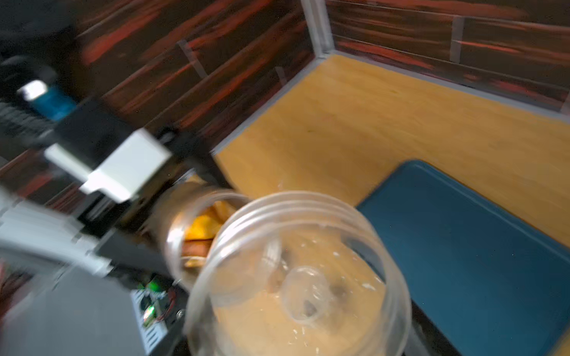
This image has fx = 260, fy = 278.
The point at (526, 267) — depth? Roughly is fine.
37 cm
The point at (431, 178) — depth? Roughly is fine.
49 cm
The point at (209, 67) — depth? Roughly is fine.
72 cm
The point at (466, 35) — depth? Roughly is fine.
51 cm
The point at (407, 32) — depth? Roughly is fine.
62 cm
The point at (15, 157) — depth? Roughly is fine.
58 cm
